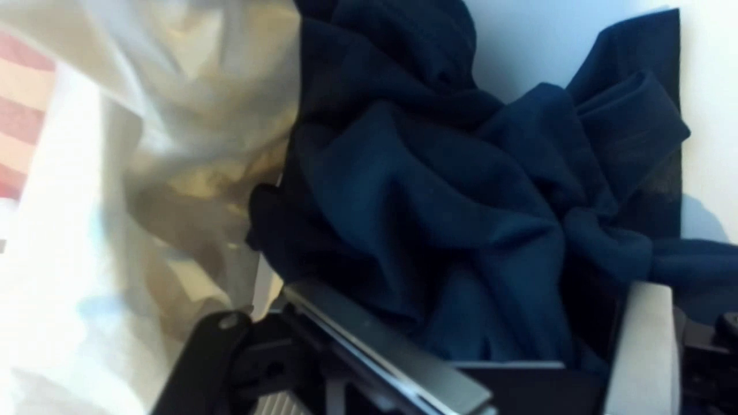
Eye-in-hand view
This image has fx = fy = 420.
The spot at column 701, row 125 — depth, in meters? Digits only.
0.178
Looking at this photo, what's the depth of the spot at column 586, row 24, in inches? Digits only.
7.0
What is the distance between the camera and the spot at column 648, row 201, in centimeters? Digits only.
18.2
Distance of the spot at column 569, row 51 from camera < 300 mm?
Yes
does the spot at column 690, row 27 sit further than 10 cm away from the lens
Yes
